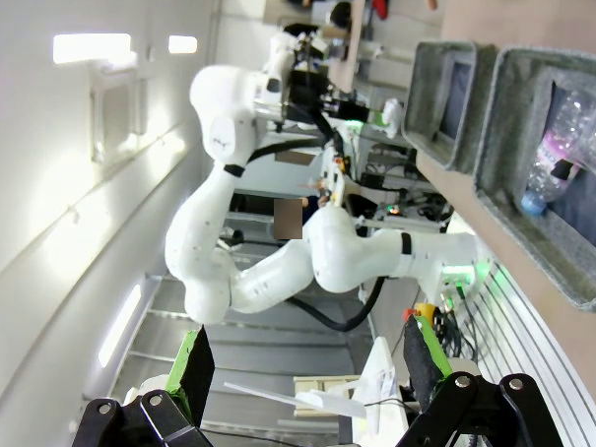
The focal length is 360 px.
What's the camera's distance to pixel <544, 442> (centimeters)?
6.4

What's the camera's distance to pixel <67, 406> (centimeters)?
195.6

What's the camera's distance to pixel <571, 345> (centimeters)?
31.4

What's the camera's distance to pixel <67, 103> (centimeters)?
189.4

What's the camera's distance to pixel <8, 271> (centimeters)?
150.8

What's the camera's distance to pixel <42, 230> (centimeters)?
179.8

